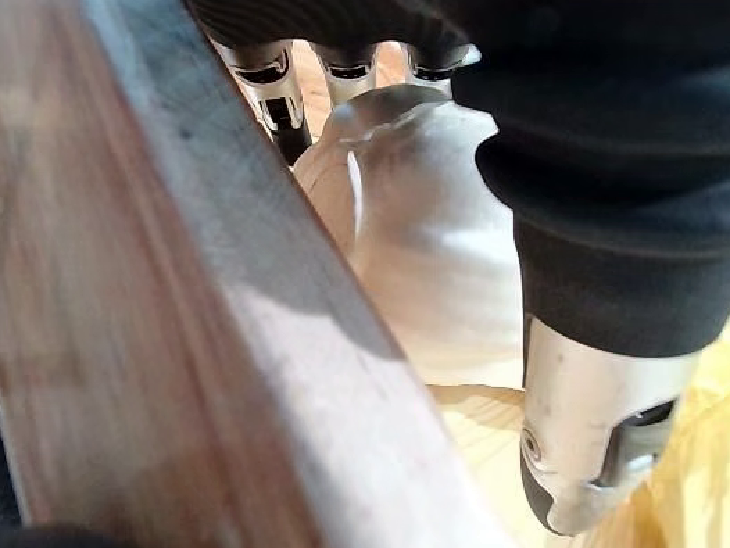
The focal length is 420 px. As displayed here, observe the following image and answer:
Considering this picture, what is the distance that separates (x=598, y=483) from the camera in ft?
0.241

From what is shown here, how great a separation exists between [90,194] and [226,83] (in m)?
0.026

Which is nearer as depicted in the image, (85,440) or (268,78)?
(85,440)

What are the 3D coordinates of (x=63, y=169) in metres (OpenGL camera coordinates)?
(-0.047, 0.016, -0.071)

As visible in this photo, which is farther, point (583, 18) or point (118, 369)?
point (118, 369)

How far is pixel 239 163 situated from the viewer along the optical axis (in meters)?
0.056

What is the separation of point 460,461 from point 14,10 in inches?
4.12

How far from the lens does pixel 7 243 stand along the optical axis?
9.2 cm

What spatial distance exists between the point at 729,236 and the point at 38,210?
0.346ft

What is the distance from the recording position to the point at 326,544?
39 mm

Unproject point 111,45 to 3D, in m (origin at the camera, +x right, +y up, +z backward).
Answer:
(-0.034, 0.031, -0.060)

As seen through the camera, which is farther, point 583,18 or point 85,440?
point 85,440

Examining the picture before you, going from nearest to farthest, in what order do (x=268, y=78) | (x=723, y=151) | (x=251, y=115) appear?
1. (x=723, y=151)
2. (x=251, y=115)
3. (x=268, y=78)

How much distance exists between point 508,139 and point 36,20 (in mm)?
79

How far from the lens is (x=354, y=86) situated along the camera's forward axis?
0.133 meters

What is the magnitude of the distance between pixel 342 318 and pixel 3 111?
0.084 meters

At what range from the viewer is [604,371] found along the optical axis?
0.206 feet

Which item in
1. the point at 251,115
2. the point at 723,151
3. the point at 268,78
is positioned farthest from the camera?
the point at 268,78

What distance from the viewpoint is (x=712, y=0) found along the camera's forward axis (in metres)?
0.035

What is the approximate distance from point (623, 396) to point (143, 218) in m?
0.074

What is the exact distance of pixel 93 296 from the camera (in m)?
0.067

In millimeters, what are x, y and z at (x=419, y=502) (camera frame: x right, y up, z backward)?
(5, -22, -41)

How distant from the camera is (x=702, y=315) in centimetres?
5.7
